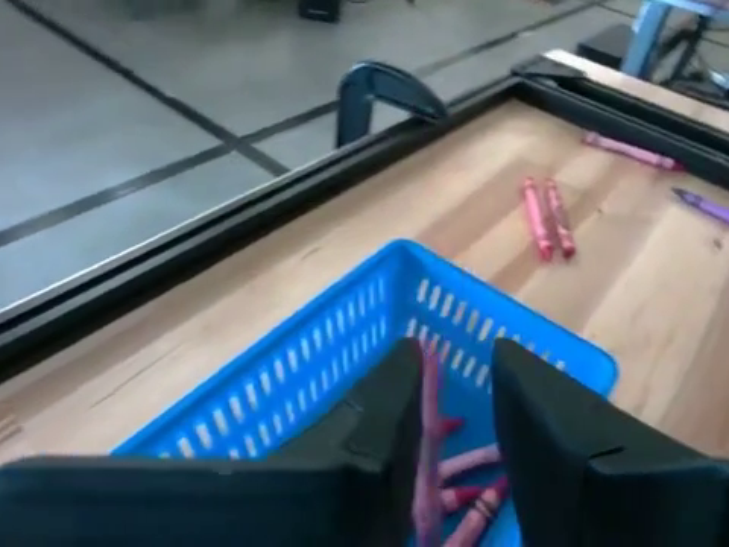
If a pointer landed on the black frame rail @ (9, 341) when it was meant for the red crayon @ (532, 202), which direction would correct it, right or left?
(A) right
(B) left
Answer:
(A)
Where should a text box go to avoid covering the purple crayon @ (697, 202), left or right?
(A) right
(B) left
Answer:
(B)
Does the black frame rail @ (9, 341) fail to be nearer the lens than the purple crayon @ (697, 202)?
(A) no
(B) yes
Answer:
(A)
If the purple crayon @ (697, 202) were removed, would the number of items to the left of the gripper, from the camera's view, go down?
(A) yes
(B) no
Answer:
(B)
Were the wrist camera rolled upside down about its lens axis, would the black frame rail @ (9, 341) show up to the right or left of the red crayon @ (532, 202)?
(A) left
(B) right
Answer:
(B)
